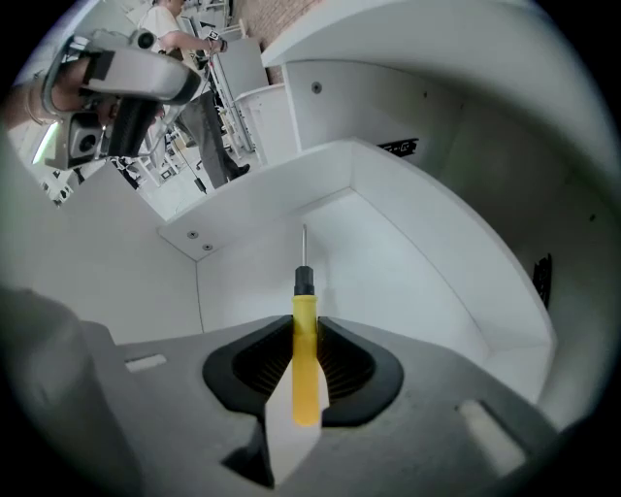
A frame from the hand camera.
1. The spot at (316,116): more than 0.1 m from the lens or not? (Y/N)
Y
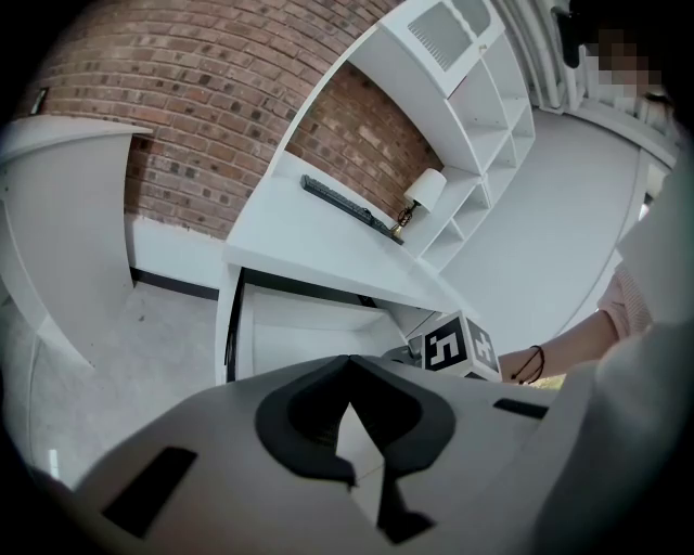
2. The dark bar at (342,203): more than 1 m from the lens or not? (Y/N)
N
